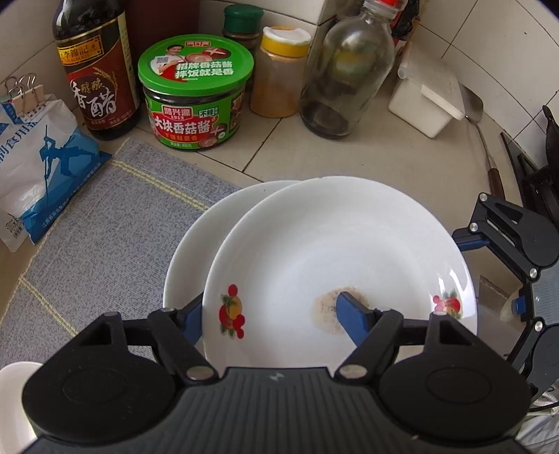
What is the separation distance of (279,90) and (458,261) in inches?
8.98

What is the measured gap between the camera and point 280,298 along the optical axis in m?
0.15

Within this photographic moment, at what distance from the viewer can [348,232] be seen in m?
0.17

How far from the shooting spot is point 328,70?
0.20 meters

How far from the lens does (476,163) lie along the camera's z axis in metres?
0.34

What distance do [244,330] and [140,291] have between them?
0.09 meters

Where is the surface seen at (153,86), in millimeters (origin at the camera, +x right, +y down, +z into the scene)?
(-94, -114, 160)

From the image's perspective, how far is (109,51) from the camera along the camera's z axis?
139mm

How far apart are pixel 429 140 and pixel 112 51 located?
0.41 metres

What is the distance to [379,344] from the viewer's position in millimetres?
70

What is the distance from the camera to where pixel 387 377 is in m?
0.05

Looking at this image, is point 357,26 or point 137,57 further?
point 137,57

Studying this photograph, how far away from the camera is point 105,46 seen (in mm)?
133

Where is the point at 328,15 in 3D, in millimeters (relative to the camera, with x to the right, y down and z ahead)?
(59, -245, 210)

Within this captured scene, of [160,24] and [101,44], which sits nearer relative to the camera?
[101,44]

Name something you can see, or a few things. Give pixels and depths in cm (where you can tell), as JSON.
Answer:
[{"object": "grey mat", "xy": [105, 238], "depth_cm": 18.0}, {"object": "yellow-capped spice jar", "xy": [280, 73], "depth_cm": 22.3}, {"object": "vinegar bottle", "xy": [94, 70], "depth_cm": 14.3}, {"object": "white plate", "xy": [314, 251], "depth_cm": 16.2}, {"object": "glass bottle", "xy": [346, 70]}, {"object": "green-lidded jar", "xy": [196, 94], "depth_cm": 16.8}]

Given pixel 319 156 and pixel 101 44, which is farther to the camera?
pixel 319 156
